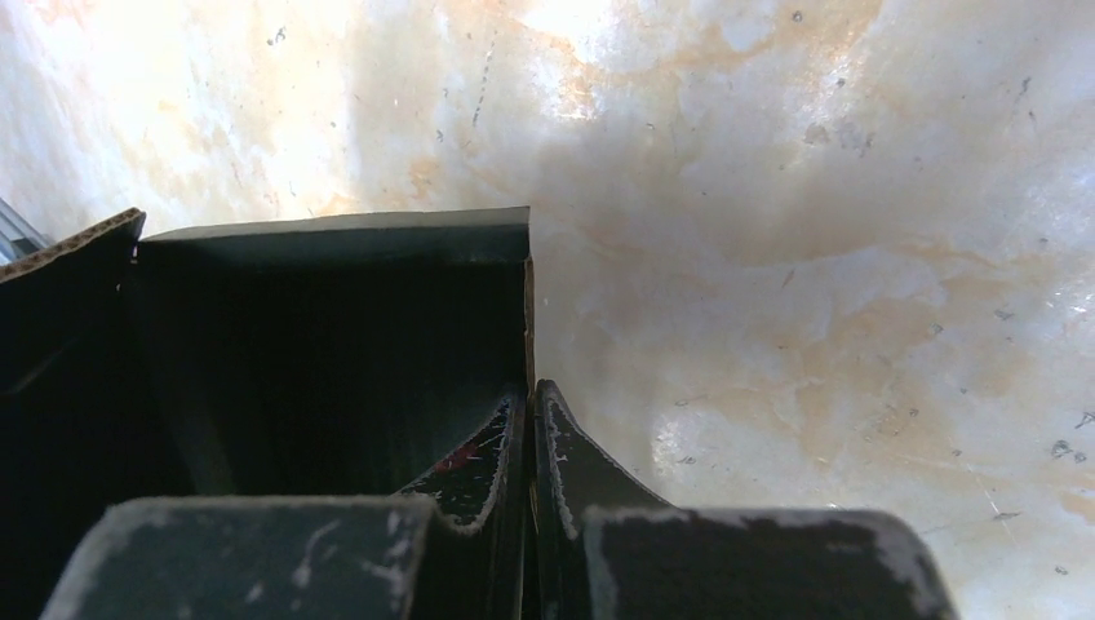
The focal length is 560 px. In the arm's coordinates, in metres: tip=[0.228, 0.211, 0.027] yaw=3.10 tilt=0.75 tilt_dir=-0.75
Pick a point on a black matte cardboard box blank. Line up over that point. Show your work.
Black matte cardboard box blank: pixel (275, 358)
Where the gripper would land: (565, 367)
Error right in the picture ≈ -0.057 m
Error up in the picture ≈ 0.008 m
Picture right, in the arm's axes = (cos(yaw), sin(yaw)) = (cos(3.10), sin(3.10)) = (-0.999, 0.042)
Picture up, in the arm's axes = (-sin(yaw), cos(yaw)) = (-0.042, -0.999)
Move = error right · picture right + error up · picture up = -0.057 · (-0.999, 0.042) + 0.008 · (-0.042, -0.999) = (0.057, -0.010) m
Target = tip + move = (0.228, 0.211) + (0.057, -0.010) = (0.285, 0.201) m
Length of the move = √(0.057² + (-0.010)²) = 0.058 m
Already lined up (within 0.02 m)? 0.058 ≥ 0.02, so no
